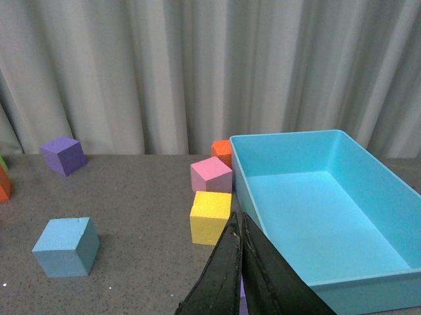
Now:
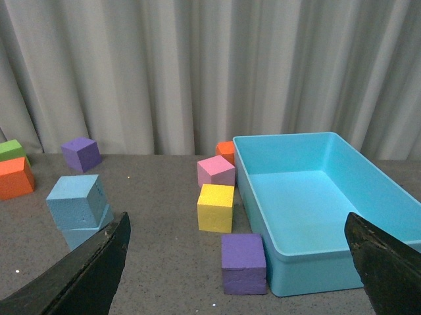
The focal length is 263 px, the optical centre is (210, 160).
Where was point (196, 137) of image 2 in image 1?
[190, 135]
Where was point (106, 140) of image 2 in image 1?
[91, 139]
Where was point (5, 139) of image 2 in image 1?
out of view
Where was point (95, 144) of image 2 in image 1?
[78, 144]
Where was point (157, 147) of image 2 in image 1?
[147, 145]
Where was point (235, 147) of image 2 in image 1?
[232, 147]
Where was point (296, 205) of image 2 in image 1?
[300, 212]
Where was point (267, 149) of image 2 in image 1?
[267, 149]
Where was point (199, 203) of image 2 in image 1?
[192, 215]
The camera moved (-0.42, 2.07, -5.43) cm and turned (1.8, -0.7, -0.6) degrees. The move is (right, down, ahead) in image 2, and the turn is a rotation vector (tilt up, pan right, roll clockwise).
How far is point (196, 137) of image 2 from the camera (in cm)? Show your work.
In image 1: (190, 135)
Lens distortion: small
Without the rotation = (190, 135) rotated by (-1.8, 0.7, 0.6) degrees = (193, 143)
Disparity in y = 143 - 137 = 6 px, too small to triangulate
Estimated depth ≈ 73.1 cm
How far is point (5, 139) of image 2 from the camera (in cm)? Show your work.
In image 1: out of view, so can't triangulate
Estimated depth ≈ 69.8 cm
